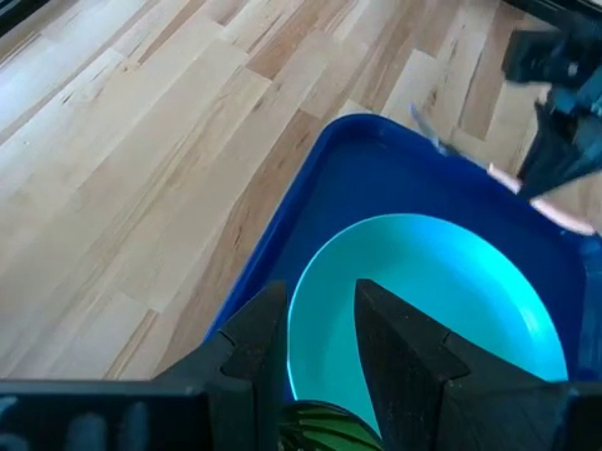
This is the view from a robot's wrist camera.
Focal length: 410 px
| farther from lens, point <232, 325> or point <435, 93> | Point <435, 93>. |
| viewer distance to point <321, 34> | 55 centimeters. |
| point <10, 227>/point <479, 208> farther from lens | Point <479, 208>. |
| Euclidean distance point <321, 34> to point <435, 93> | 17 centimeters. |
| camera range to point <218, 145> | 44 centimeters. |
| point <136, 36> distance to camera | 48 centimeters. |
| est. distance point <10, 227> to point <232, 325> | 37 centimeters. |
